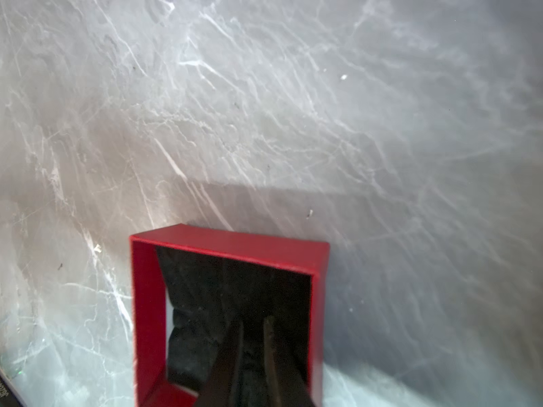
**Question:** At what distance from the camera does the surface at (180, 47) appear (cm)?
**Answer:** 11.7

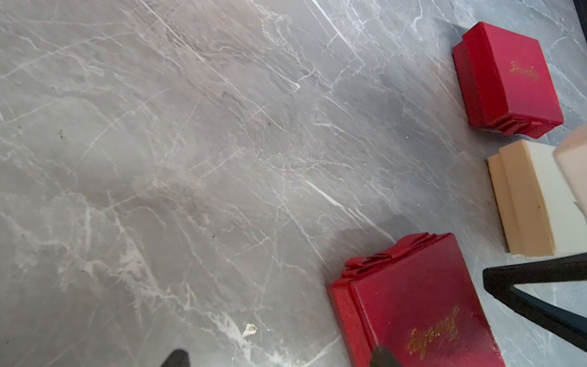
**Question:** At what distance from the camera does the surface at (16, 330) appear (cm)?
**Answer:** 13.4

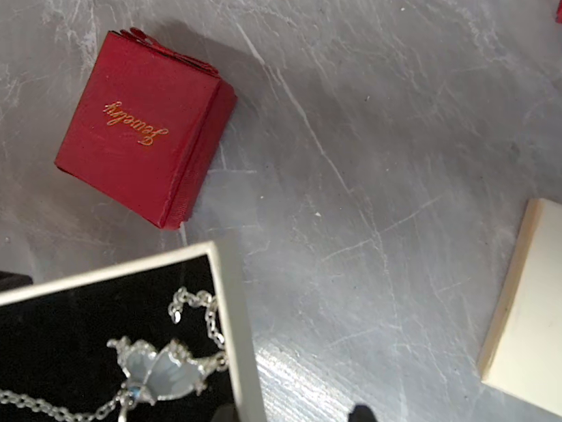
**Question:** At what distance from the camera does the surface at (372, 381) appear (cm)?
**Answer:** 26.1

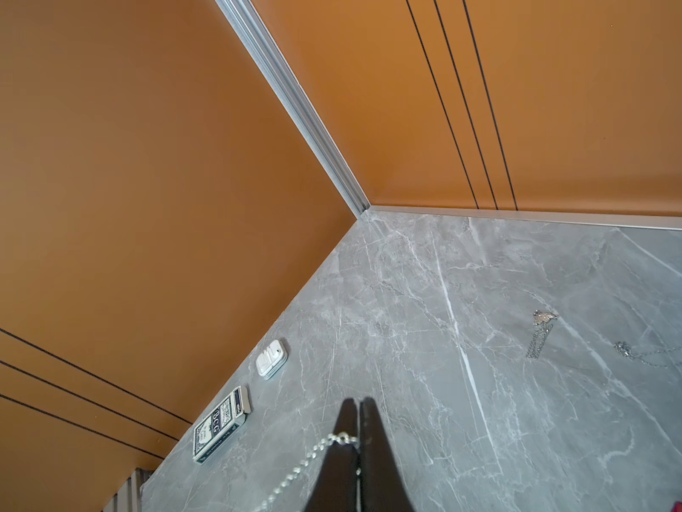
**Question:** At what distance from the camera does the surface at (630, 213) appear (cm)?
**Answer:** 37.3

